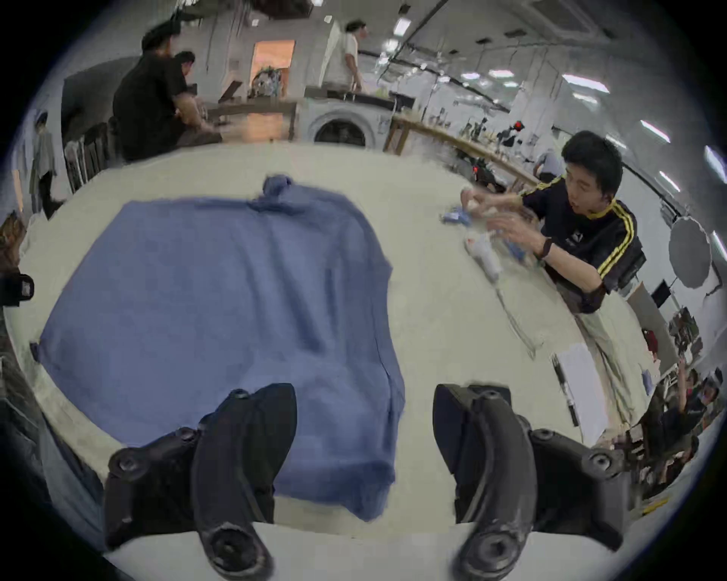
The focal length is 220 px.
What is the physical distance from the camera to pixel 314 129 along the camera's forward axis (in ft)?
3.72

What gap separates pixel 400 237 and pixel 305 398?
33.7 cm

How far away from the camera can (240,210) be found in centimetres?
36.2

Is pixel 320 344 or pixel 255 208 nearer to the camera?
pixel 320 344

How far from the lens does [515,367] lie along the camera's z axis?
26.1 centimetres

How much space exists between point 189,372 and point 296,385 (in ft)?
0.42

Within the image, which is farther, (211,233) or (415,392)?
(211,233)

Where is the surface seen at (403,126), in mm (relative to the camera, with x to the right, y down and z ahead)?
(266, -1084, 1134)

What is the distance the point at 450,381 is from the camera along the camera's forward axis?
23.4 cm

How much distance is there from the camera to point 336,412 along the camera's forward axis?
193mm

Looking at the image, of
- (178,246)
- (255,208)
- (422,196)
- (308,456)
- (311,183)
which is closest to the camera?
(308,456)

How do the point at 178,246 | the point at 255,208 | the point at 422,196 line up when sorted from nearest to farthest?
1. the point at 178,246
2. the point at 255,208
3. the point at 422,196

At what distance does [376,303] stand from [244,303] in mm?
174

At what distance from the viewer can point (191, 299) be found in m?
0.23

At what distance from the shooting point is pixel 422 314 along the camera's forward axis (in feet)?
0.98

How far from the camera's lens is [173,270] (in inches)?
9.84

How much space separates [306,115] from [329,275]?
4.491ft

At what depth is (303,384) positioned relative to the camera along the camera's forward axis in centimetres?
20.7

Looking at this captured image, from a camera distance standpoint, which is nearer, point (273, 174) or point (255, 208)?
point (255, 208)

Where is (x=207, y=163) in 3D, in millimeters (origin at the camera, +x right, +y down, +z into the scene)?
(-548, -445, 538)

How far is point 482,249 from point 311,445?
46.8 centimetres

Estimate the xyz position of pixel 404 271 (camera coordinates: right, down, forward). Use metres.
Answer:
(0.068, -0.031, 0.351)

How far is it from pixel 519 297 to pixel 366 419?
0.40 m
